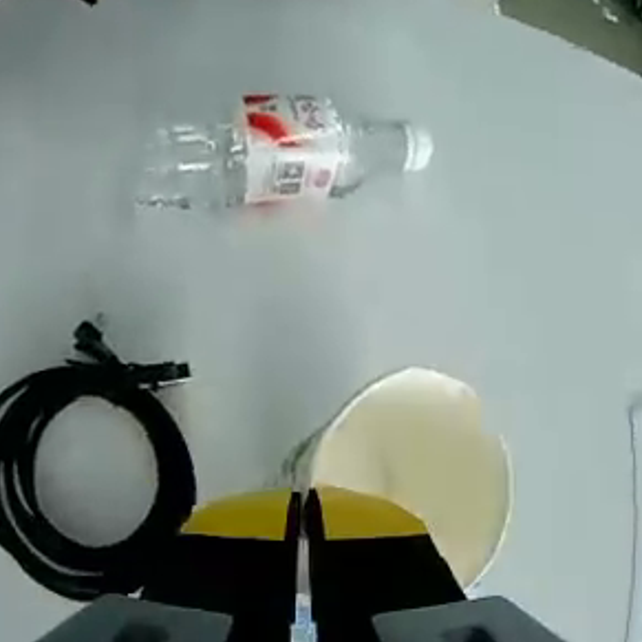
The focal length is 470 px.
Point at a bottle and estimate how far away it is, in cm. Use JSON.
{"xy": [285, 148], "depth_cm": 23.0}
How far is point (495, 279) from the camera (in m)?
0.27
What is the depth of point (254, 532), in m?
0.09
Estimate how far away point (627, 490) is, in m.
0.22
